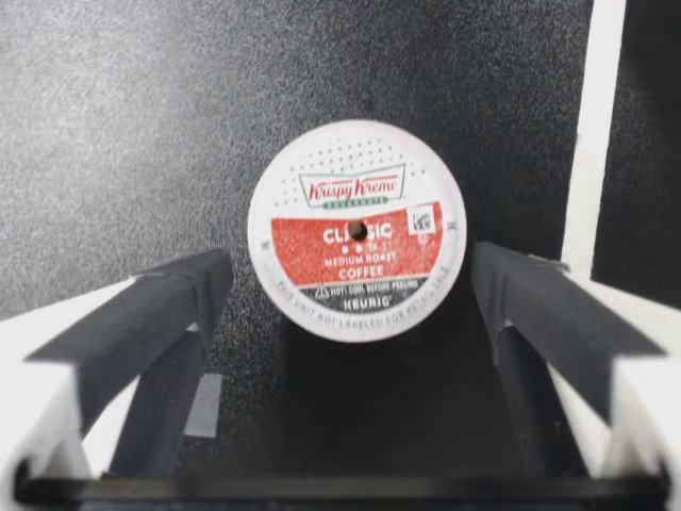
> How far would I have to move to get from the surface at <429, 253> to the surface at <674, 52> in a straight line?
About 9.9 centimeters apart.
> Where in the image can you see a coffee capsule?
<358, 228>
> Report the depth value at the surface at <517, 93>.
It's 19.1 centimeters away.
